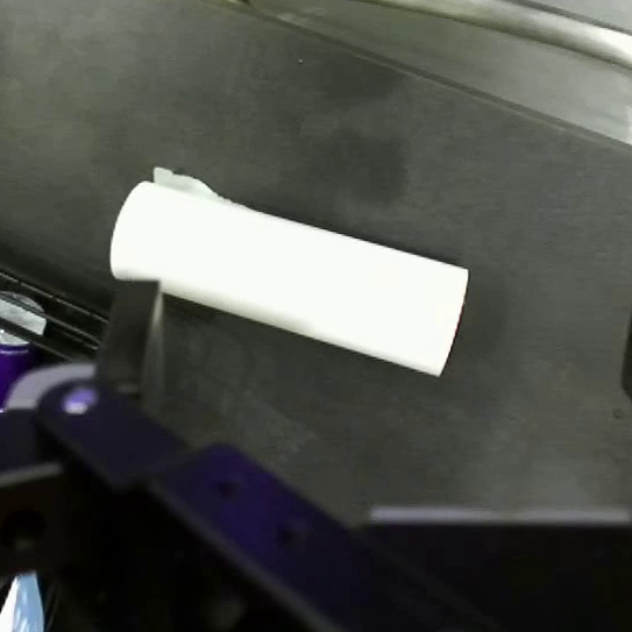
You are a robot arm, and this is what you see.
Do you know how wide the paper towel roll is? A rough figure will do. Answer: 64 mm
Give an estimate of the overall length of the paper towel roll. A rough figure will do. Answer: 207 mm
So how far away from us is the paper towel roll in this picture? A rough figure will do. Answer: 510 mm
